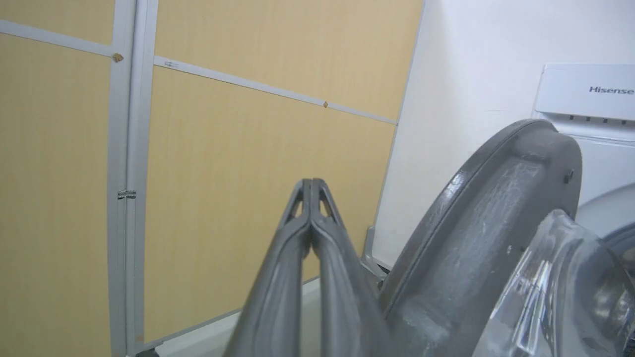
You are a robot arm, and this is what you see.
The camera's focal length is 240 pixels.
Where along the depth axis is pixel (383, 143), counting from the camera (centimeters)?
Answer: 109.0 cm
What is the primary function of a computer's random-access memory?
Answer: It temporarily holds the data and instructions that the processor is actively using.
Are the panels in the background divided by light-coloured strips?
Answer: Yes, they are.
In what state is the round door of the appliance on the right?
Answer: The round door is open.
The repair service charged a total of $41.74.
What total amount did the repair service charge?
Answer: The repair service charged $41.74.
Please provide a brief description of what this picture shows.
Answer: The picture shows a grey gripper in front of pale yellow panels, with a white front-loading appliance and its grey-rimmed round door on the right.
